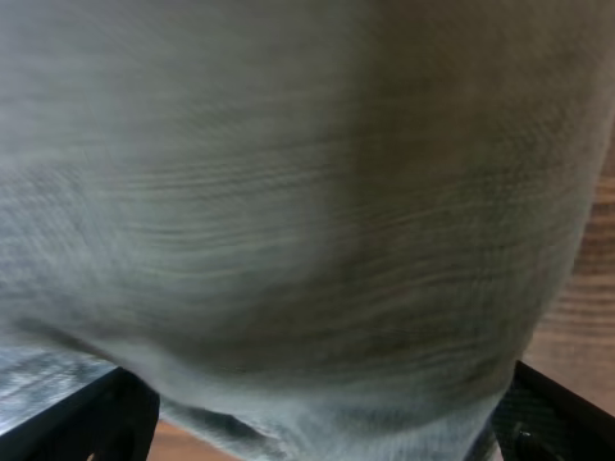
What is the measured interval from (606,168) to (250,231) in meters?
0.07

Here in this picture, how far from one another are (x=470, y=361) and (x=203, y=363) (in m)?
0.06

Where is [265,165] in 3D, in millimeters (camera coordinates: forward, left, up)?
(85, 8, 13)

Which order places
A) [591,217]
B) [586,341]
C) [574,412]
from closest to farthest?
[574,412] < [591,217] < [586,341]

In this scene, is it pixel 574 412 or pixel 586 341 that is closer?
pixel 574 412

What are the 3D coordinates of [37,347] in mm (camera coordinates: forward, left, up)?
(103, 65, -28)

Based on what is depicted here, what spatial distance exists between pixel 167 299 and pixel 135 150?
33 mm

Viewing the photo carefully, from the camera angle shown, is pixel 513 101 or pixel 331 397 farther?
pixel 331 397

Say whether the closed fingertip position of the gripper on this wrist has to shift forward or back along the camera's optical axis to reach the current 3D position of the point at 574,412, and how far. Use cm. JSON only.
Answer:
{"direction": "back", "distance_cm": 3.1}

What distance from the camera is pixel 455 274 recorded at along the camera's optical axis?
0.09 metres

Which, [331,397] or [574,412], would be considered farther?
[331,397]

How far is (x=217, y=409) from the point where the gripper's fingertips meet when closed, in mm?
30

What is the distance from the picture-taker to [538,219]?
0.284 ft

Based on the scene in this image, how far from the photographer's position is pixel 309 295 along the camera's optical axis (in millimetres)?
92

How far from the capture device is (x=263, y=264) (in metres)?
0.09

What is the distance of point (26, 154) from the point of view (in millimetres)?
89

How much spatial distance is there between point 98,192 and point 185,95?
0.03 m

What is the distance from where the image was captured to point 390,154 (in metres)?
0.08

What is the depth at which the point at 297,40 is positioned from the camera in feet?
0.25

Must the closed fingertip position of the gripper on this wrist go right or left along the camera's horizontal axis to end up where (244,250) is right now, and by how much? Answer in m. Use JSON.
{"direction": "left", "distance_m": 0.017}

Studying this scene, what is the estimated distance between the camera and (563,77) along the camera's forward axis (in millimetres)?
75

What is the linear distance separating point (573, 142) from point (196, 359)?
94 millimetres

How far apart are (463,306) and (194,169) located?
65 millimetres

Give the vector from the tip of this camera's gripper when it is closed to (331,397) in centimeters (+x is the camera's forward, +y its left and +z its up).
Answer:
(0.6, -0.2, -0.6)

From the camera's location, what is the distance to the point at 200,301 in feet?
0.31

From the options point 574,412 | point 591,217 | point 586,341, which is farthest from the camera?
point 586,341

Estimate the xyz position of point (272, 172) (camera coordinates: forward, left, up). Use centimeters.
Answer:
(8.5, 0.7, 1.2)
